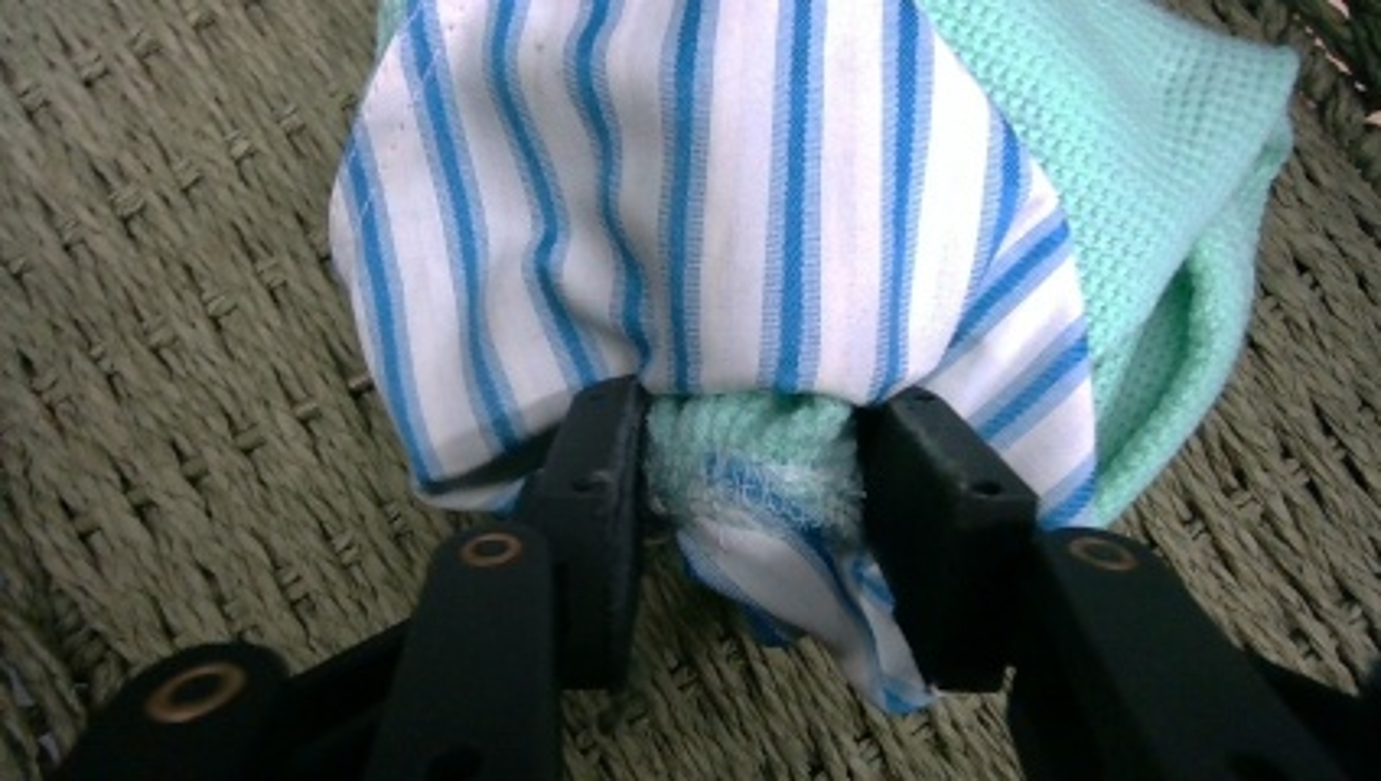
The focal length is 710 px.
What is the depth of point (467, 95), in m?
0.09
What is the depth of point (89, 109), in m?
0.13
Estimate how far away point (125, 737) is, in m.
0.05
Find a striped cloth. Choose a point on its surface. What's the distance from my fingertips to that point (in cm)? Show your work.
Where the fingertips would meet: pixel (750, 437), depth: about 11.4 cm
Striped cloth: pixel (708, 196), depth: about 9.6 cm
Ahead = object depth - fingertip depth = 9.6 - 11.4 = -1.8 cm
Right of the fingertips: about -0.7 cm
Down from the fingertips: about -3.4 cm
Straight-line distance = sqrt(ahead^2 + right^2 + down^2) = sqrt((-1.8)^2 + (-0.7)^2 + (-3.4)^2) = 3.9 cm
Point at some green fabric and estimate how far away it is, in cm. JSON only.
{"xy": [1138, 99], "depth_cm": 11.1}
